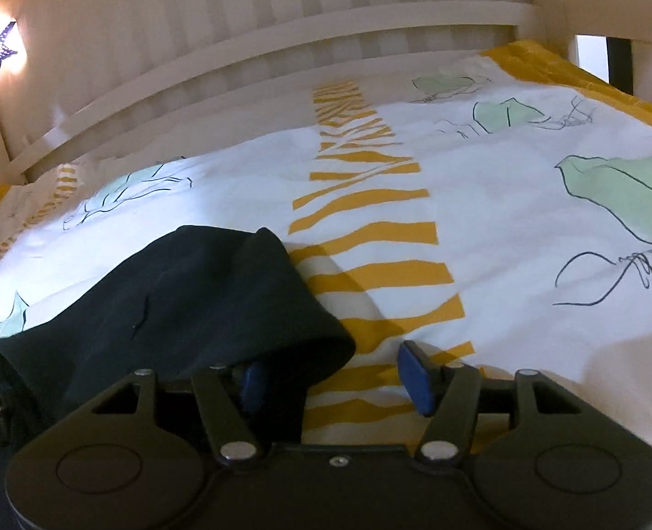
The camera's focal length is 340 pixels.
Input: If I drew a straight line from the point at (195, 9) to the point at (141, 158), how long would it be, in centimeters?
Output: 44.7 centimetres
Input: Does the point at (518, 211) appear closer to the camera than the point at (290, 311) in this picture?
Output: nope
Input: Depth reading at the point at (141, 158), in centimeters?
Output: 67.5 centimetres
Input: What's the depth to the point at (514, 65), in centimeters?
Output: 54.8 centimetres
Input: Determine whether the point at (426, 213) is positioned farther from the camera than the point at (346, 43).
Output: nope
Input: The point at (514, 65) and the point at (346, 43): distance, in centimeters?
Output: 41.4 centimetres
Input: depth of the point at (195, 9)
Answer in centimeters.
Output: 67.4 centimetres
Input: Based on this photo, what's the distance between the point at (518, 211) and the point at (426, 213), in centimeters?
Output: 6.1 centimetres
